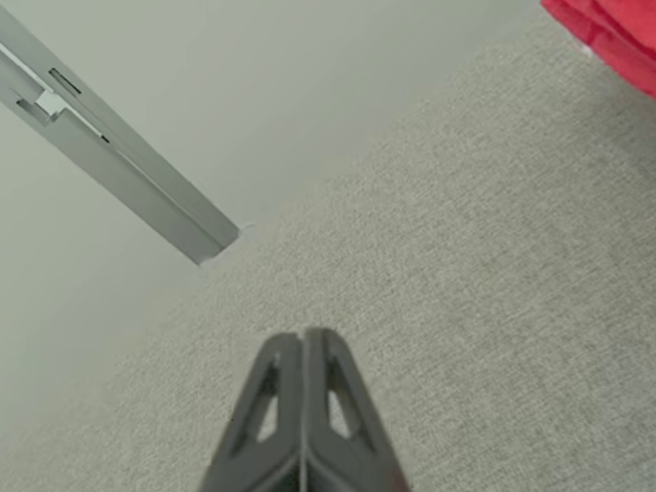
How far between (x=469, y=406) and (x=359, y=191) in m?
0.176

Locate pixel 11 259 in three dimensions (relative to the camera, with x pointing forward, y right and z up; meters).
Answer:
(0.789, -0.373, -0.016)

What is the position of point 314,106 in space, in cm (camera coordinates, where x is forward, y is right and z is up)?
(72.9, -1.3, 14.4)

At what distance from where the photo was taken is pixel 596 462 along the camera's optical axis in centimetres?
18.6

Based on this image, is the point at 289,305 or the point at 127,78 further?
the point at 127,78

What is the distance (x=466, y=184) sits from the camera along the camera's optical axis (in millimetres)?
308

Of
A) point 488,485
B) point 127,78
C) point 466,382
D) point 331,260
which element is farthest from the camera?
point 127,78

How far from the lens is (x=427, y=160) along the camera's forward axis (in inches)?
13.75

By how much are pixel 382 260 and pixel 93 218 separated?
0.547 meters

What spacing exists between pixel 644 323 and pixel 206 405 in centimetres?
20.1

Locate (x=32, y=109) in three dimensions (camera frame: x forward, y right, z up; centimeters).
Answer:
(69.9, -30.4, 14.1)

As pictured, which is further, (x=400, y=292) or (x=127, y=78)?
(x=127, y=78)

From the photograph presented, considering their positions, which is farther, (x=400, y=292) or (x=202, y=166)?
(x=202, y=166)

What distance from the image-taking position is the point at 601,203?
9.73 inches

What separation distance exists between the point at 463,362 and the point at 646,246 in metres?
0.068

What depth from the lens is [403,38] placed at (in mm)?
698

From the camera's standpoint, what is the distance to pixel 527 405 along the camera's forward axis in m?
0.211

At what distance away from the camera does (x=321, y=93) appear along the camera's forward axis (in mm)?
721

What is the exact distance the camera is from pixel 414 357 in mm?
254

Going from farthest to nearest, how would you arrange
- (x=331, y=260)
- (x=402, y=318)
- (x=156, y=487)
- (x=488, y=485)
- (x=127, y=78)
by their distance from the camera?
(x=127, y=78) > (x=331, y=260) > (x=156, y=487) > (x=402, y=318) > (x=488, y=485)

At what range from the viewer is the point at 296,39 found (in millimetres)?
690

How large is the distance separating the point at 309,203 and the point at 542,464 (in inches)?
9.88

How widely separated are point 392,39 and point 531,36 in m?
0.337
